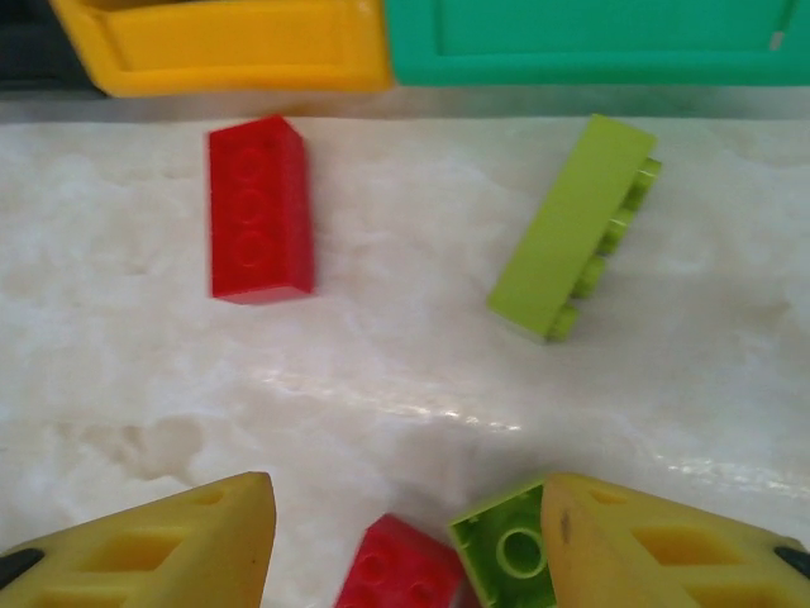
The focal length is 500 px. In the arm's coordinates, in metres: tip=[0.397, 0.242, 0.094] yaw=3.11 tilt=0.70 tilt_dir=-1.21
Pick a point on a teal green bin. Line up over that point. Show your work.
Teal green bin: pixel (446, 41)
Going straight down, the gripper lands at: (477, 457)
Offset right in the image ≈ 0.002 m
Offset up in the image ≈ 0.123 m
Image right, in the arm's axes = (cos(yaw), sin(yaw)) = (cos(3.11), sin(3.11)) = (-1.000, 0.032)
Image up, in the arm's axes = (-sin(yaw), cos(yaw)) = (-0.032, -1.000)
Move = offset right × image right + offset up × image up = 0.002 × (-1.000, 0.032) + 0.123 × (-0.032, -1.000) = (-0.006, -0.123) m
Goal = tip + move = (0.397, 0.242) + (-0.006, -0.123) = (0.391, 0.119) m
Distance to move = √((-0.006)² + (-0.123)²) = 0.123 m
Already lined up (within 0.02 m)? 0.123 ≥ 0.02, so no
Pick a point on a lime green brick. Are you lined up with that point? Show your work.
Lime green brick: pixel (595, 199)
Going straight down, the gripper lands at: (477, 457)
Offset right in the image ≈ 0.040 m
Offset up in the image ≈ 0.073 m
Image right, in the arm's axes = (cos(yaw), sin(yaw)) = (cos(3.11), sin(3.11)) = (-1.000, 0.032)
Image up, in the arm's axes = (-sin(yaw), cos(yaw)) = (-0.032, -1.000)
Move = offset right × image right + offset up × image up = 0.040 × (-1.000, 0.032) + 0.073 × (-0.032, -1.000) = (-0.042, -0.072) m
Goal = tip + move = (0.397, 0.242) + (-0.042, -0.072) = (0.355, 0.170) m
Distance to move = √((-0.042)² + (-0.072)²) = 0.083 m
Lined up (within 0.02 m)? 0.083 ≥ 0.02, so no
